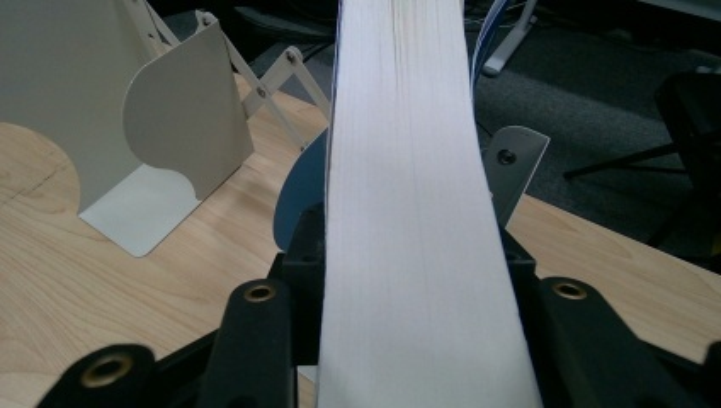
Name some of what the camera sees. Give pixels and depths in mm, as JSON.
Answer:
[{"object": "page block", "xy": [408, 128], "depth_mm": 86}]

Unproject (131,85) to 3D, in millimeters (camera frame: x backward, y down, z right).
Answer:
(-227, -73, -141)

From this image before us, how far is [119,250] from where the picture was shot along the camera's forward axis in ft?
1.071

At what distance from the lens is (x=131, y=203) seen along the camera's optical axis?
353 mm

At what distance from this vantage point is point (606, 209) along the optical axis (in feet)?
3.900

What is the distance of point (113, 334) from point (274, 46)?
5.301ft

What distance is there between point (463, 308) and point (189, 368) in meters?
0.051

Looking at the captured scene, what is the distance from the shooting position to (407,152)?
84 mm

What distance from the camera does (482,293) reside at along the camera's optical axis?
7.0 cm

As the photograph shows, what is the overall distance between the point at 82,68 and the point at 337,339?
0.339 meters

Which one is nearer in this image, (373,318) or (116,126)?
(373,318)

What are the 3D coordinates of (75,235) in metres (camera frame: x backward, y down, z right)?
(-0.333, 0.029, -0.258)

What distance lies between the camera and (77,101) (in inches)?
11.76

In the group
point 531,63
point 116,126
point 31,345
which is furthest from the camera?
point 531,63

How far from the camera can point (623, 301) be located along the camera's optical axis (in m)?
0.314

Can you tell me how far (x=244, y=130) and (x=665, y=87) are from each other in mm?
1009

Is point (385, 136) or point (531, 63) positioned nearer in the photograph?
point (385, 136)

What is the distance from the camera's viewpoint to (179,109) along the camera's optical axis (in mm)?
264
